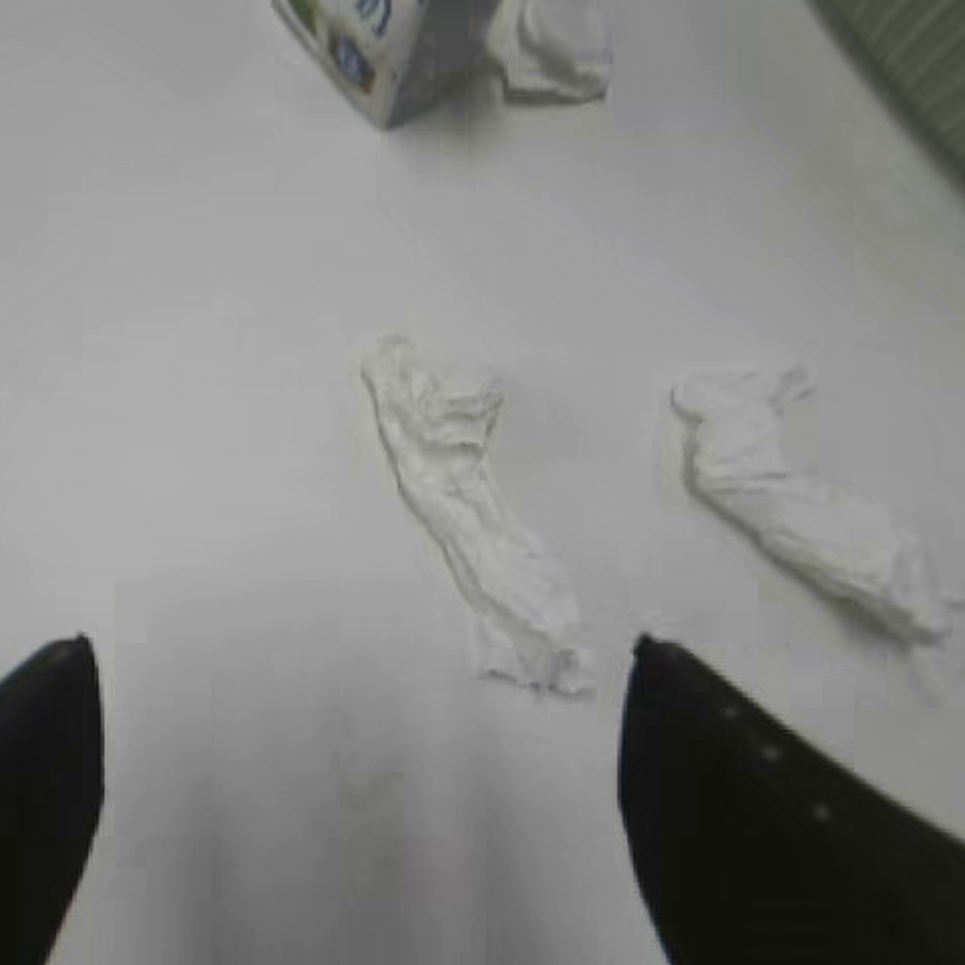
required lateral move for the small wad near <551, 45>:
right
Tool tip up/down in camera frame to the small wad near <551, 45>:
up
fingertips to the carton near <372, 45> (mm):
243
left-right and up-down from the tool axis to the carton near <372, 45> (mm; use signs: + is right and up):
5, 84
